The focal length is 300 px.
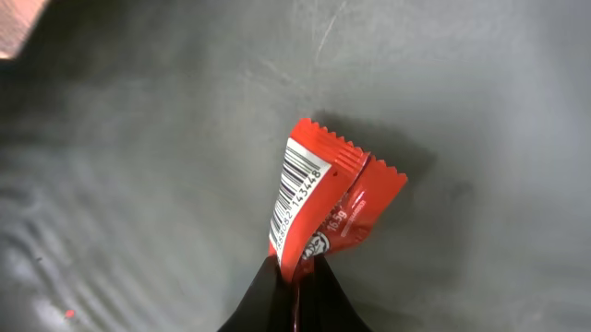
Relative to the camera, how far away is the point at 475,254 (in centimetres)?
9.5

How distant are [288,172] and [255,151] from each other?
19 mm

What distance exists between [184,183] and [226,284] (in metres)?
0.042

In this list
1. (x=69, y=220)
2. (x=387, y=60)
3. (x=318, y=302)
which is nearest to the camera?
(x=318, y=302)

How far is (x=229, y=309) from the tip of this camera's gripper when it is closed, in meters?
0.041

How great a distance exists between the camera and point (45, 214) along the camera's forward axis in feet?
0.393

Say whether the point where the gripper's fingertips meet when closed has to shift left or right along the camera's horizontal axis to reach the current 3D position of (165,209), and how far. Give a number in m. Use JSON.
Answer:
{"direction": "left", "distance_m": 0.047}

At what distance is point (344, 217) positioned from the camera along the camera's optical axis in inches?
3.32

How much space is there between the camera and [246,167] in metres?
0.101

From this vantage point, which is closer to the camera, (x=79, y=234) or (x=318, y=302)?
(x=318, y=302)

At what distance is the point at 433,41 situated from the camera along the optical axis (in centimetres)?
8.3

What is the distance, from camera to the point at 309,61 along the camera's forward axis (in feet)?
0.293

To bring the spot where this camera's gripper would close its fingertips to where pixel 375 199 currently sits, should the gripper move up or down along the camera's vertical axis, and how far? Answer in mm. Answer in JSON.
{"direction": "up", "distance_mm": 24}

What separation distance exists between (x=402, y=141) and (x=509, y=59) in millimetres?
35

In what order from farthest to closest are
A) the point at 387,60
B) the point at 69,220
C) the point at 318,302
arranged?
1. the point at 69,220
2. the point at 387,60
3. the point at 318,302

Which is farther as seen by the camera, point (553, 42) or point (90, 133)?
point (90, 133)

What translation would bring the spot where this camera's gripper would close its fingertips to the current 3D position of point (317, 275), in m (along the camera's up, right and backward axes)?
(0.005, 0.006, 0.018)

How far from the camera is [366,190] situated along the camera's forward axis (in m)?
0.082

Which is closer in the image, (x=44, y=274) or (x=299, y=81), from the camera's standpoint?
(x=299, y=81)

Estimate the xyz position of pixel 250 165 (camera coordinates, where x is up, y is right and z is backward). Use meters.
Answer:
(0.000, -0.015, -0.100)

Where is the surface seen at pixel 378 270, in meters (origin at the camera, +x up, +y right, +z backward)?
(-0.036, 0.028, -0.102)

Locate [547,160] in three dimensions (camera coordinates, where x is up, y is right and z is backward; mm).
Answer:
(2, 72, -85)

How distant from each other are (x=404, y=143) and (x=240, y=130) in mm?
52

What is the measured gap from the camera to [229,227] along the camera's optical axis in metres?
0.108

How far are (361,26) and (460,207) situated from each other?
6.2cm

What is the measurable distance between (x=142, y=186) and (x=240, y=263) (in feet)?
0.150

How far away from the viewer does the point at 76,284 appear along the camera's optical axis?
129 mm
